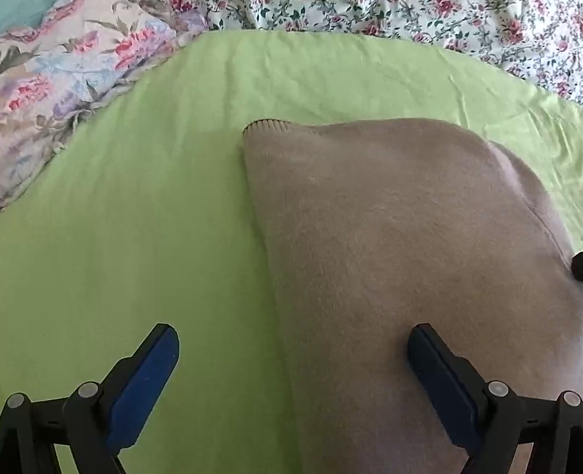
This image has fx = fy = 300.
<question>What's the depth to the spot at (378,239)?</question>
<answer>Somewhere near 13.7 centimeters.</answer>
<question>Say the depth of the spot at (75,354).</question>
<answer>The camera is 14.6 centimeters from the spot at (75,354).</answer>
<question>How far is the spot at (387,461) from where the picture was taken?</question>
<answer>It's about 8.0 centimeters away.</answer>
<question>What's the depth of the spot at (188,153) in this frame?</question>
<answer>25.4 centimeters, roughly.</answer>
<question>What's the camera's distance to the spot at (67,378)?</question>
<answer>Roughly 13.5 centimeters from the viewpoint.</answer>
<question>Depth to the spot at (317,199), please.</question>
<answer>It's about 15.8 centimeters away.</answer>
